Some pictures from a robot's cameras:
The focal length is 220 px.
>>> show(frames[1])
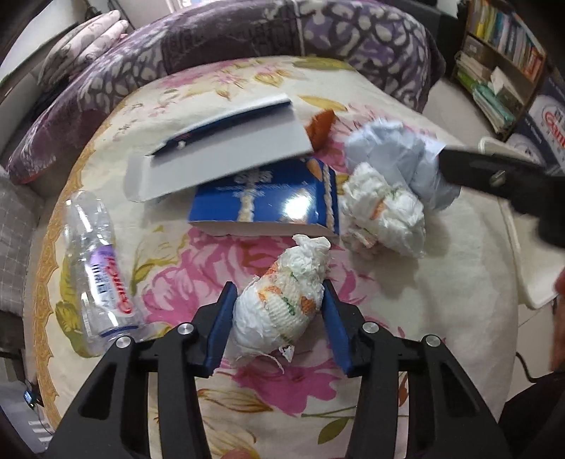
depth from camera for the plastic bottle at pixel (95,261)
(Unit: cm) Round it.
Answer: 11 centimetres
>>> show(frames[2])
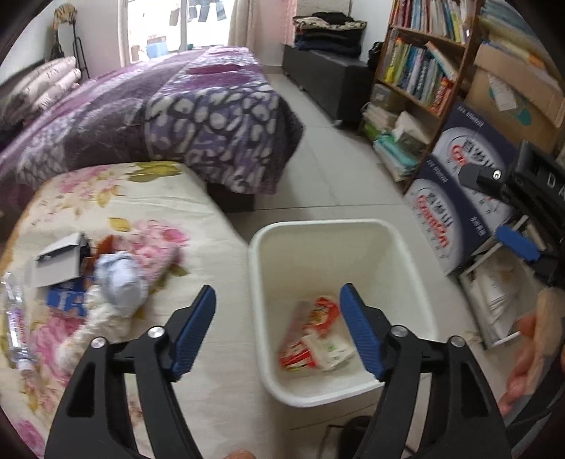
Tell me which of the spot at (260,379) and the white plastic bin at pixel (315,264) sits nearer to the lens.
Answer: the spot at (260,379)
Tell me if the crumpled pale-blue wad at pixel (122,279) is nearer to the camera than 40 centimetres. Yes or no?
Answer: yes
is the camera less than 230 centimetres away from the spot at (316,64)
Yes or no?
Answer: yes
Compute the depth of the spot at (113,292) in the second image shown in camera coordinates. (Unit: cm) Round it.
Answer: 16 centimetres
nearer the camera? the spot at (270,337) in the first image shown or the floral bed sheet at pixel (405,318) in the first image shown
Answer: the spot at (270,337) in the first image shown
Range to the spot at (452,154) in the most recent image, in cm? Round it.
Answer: 49 centimetres
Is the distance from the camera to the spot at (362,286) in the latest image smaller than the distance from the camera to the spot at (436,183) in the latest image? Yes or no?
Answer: yes
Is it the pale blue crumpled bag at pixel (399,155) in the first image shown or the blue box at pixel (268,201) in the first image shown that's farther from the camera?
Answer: the blue box
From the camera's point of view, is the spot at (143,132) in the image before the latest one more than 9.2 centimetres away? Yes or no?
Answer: yes
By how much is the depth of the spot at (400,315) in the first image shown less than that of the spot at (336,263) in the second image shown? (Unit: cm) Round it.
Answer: 23 centimetres
